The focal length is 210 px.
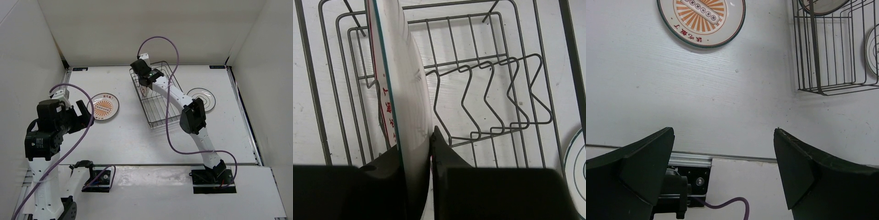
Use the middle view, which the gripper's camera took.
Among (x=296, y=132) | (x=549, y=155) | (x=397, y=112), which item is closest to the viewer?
(x=397, y=112)

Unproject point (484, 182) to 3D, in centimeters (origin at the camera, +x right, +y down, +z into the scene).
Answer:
(0.7, 1.1, 3.2)

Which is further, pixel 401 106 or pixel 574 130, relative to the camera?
pixel 574 130

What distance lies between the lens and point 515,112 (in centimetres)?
32.1

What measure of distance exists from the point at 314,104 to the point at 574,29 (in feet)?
1.365

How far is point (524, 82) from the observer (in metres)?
0.324

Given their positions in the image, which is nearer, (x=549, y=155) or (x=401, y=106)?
(x=401, y=106)

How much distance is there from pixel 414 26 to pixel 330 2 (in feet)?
0.375

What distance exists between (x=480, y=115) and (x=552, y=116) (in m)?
0.121

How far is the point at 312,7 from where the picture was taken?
0.259 meters

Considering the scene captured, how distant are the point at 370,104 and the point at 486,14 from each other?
0.214 metres

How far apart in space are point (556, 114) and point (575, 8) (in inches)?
7.18

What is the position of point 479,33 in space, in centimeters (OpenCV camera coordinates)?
(6.0, -11.5, 30.8)

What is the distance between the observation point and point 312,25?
25.9cm

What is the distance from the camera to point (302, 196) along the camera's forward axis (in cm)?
3.0

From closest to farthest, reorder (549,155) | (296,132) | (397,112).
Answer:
(397,112), (296,132), (549,155)

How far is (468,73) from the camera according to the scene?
0.999 feet

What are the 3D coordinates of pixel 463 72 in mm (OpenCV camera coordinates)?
(35, -55, 303)

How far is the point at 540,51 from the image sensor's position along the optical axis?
329 mm

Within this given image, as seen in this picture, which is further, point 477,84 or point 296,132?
point 477,84

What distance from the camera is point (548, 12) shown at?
33.5cm

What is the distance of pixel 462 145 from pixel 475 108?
0.057m

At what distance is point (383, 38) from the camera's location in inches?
3.07
